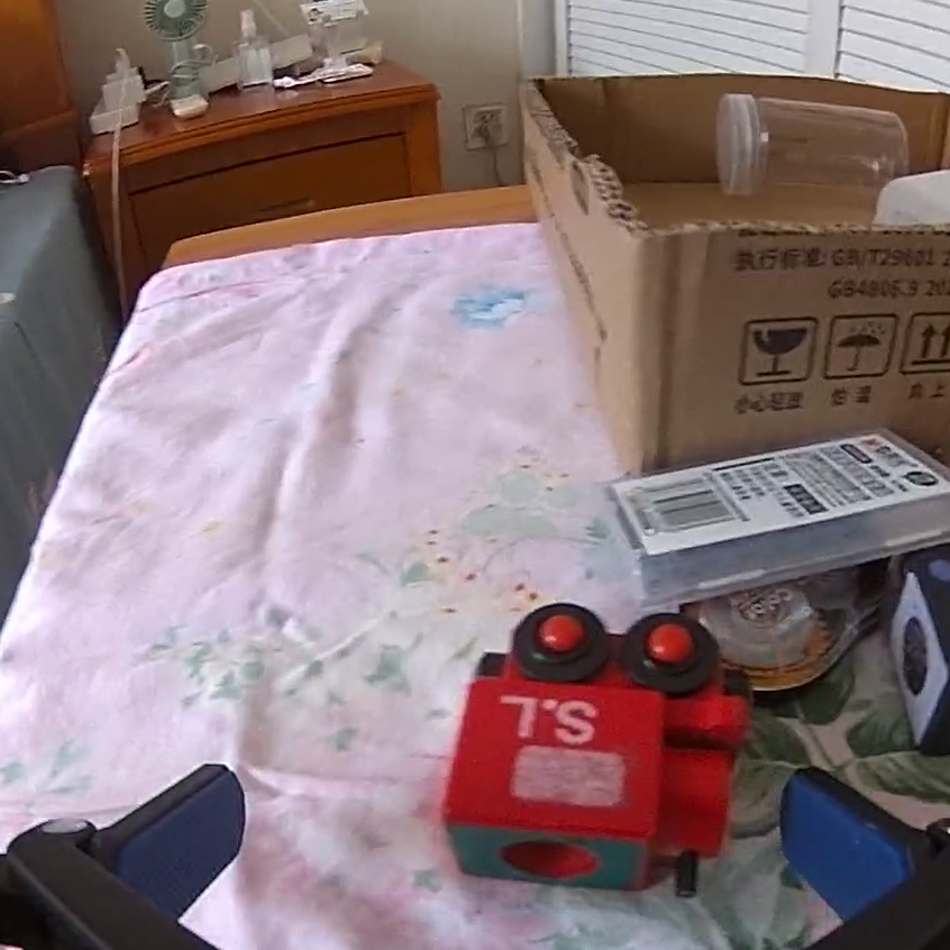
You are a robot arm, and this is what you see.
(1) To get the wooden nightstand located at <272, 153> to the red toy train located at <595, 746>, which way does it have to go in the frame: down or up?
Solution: Down.
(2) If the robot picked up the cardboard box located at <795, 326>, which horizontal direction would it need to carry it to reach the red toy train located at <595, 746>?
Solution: Left.
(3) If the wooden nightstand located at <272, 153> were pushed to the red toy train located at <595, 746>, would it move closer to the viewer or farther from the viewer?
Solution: Closer.
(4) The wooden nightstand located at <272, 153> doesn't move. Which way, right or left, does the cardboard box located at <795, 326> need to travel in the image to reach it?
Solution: Left.
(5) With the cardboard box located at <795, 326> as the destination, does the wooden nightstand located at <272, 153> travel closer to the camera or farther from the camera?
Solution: Closer.
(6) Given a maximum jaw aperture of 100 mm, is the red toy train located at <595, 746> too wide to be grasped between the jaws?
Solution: No.
